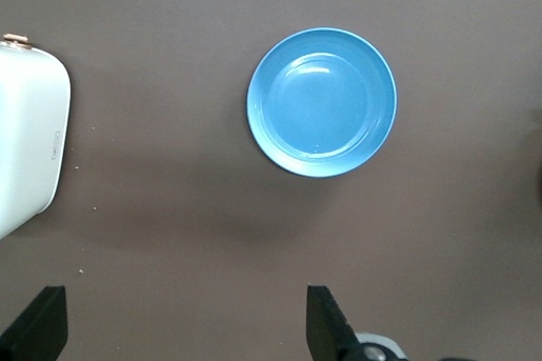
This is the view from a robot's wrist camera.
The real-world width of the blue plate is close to 19.6 centimeters.
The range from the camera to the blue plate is 55.5 centimeters.
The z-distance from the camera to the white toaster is 40.4 centimeters.
